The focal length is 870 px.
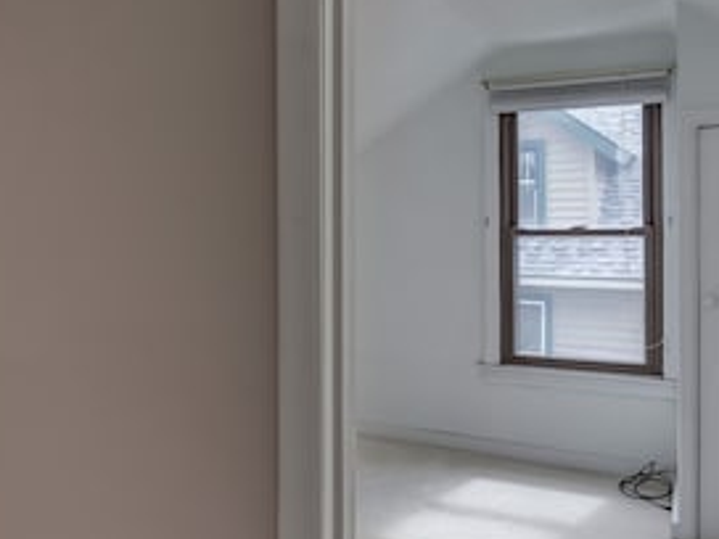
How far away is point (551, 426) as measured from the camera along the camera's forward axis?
17.3 feet

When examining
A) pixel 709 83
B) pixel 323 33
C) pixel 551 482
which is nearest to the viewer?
pixel 323 33

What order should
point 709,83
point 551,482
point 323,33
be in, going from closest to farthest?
point 323,33 → point 709,83 → point 551,482

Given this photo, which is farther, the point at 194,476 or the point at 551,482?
the point at 551,482

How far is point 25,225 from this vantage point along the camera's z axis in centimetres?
146

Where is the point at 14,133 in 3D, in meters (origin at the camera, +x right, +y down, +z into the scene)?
(-0.62, -0.24, 1.46)

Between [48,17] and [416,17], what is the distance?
116 inches

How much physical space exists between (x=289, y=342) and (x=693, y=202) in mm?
3303

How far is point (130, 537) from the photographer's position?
1.38 meters

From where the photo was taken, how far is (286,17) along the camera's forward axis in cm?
120

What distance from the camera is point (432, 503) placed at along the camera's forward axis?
4.63 metres

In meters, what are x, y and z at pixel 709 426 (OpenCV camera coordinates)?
(1.49, 0.67, 4.15)

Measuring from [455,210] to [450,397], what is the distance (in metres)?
1.16

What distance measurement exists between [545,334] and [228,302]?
14.1ft

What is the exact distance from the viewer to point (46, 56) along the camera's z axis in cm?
141

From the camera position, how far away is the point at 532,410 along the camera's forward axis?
5.34 meters

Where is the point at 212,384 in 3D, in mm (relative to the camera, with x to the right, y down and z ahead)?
(-226, 173, 1305)

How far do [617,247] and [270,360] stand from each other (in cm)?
420

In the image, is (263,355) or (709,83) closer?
(263,355)

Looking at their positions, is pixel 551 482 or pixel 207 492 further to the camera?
pixel 551 482

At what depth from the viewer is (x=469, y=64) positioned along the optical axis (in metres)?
5.16

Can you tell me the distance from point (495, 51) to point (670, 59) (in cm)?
91

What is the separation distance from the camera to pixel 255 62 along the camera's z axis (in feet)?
4.06
